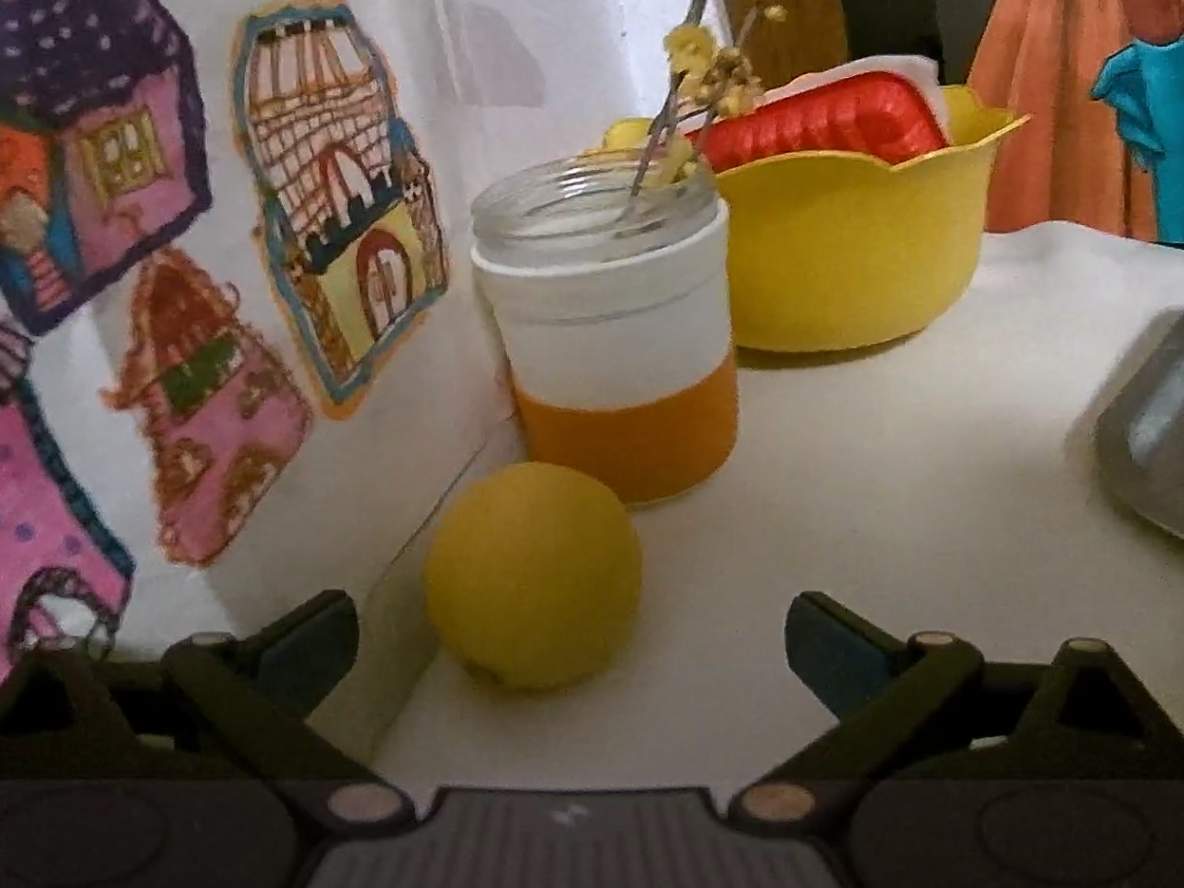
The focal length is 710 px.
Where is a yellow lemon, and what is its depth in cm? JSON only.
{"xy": [535, 574], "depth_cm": 15.7}
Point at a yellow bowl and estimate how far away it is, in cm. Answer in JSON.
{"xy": [850, 245], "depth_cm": 24.0}
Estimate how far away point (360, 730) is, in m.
0.163
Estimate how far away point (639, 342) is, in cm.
20.6
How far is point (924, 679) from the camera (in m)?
0.086
